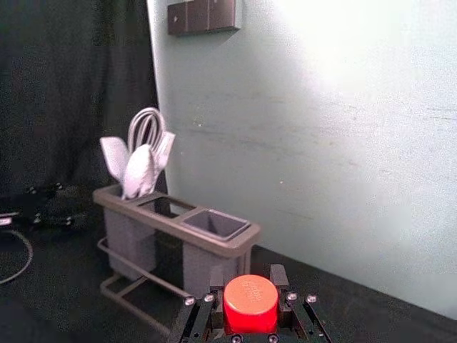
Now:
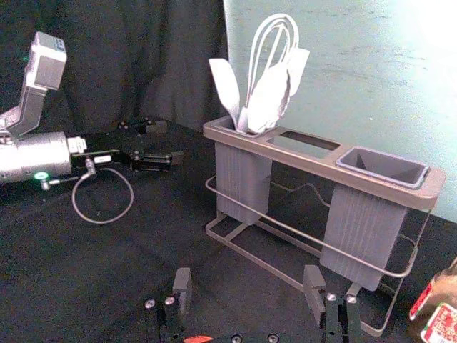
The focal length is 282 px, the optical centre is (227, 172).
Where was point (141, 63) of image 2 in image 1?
[77, 132]
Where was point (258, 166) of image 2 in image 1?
[137, 227]
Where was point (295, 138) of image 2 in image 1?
[167, 202]
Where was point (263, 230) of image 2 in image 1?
[155, 285]
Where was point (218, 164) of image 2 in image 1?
[106, 225]
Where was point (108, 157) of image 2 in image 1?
[9, 220]
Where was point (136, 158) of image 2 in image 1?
[36, 220]
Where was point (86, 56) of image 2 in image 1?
[19, 124]
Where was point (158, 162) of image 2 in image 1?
[58, 224]
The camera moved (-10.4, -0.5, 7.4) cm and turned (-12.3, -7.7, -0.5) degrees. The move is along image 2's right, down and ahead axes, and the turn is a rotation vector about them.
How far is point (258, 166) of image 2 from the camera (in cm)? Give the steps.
Match in image 1: (137, 227)
Lens distortion: small
Corrected for the turn = (137, 227) rotated by (12.3, 7.7, 0.5) degrees = (178, 164)
Shift in x = 178 - 258 = -80 px
Pixels from centre = 178 - 227 = -49 px
Depth = (focal length · move right - pixels from centre · move ahead) / shift = (282 · (-10.4) - (-49) · 7.4) / (-80) = (-2932.8 - (-362.6)) / (-80) = -2570.2 / (-80) = 32.1 cm
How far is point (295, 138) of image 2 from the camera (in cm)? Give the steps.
Match in image 1: (167, 202)
Lens distortion: small
Corrected for the turn = (167, 202) rotated by (12.3, 7.7, 0.5) degrees = (206, 141)
Shift in x = 206 - 295 = -89 px
Pixels from centre = 206 - 227 = -21 px
Depth = (focal length · move right - pixels from centre · move ahead) / shift = (282 · (-10.4) - (-21) · 7.4) / (-89) = (-2932.8 - (-155.4)) / (-89) = -2777.4 / (-89) = 31.2 cm
